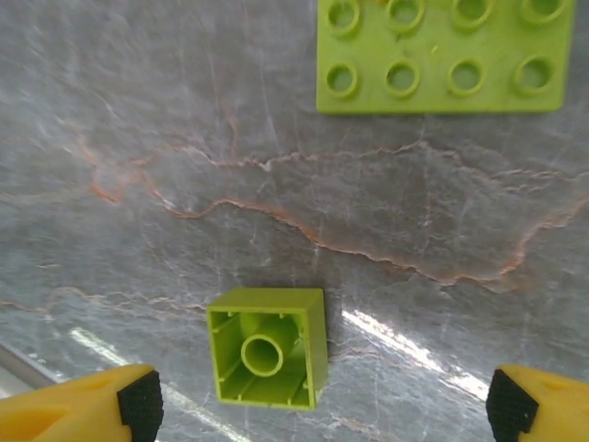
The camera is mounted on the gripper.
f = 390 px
Toward the small green square brick at (269, 335) in the image: is the green lego at (399, 55) moved up or down?
Down

What horizontal direction, left or right, takes the small green square brick at (269, 335) to the green lego at (399, 55) in this picture?
Right

Would moving the gripper ahead by 1cm carry its fingertips past the small green square brick at (269, 335)? Return a boolean.
False

